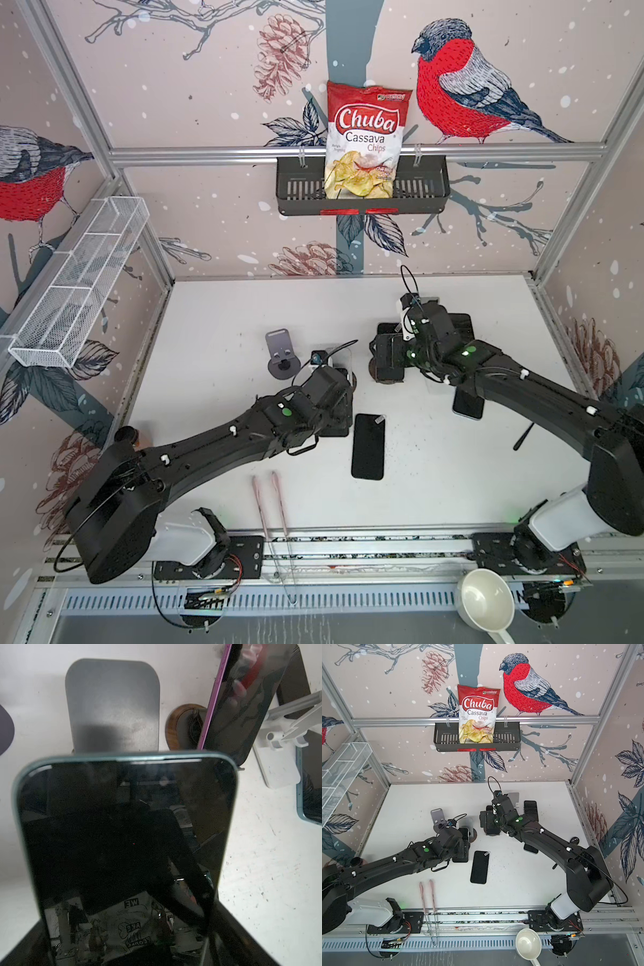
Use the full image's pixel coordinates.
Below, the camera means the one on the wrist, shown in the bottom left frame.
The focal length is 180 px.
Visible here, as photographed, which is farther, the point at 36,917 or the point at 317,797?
the point at 317,797

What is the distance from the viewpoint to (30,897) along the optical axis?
0.156 m

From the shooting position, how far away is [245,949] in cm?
6.8

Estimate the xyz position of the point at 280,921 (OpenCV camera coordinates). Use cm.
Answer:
(14.9, 13.9, 25.7)

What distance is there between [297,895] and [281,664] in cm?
26.3

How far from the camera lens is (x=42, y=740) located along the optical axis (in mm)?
184

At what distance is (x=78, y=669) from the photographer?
0.344 ft

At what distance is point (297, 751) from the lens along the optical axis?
328 millimetres

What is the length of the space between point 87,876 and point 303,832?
0.337 meters

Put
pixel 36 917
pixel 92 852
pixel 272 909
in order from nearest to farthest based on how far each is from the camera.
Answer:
pixel 92 852 → pixel 36 917 → pixel 272 909

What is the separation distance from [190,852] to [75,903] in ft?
0.148

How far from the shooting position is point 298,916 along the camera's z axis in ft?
0.884

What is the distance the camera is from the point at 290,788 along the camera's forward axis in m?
0.312

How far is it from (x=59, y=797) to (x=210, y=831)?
5.3 cm

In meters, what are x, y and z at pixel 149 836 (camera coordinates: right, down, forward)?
(-0.005, 0.010, 0.062)

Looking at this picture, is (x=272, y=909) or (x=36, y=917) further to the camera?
(x=272, y=909)

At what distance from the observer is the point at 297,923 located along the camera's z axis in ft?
0.874
